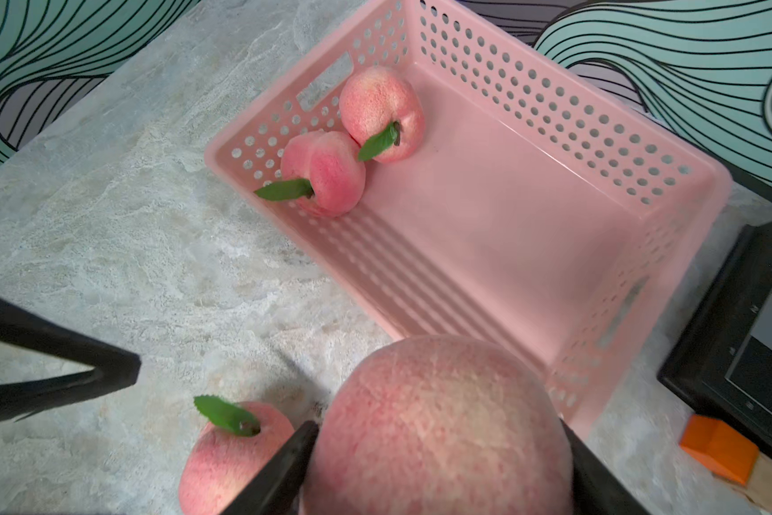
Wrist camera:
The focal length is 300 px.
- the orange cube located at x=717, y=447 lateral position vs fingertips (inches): right by 8.7
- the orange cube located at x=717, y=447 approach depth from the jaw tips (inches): 3.3
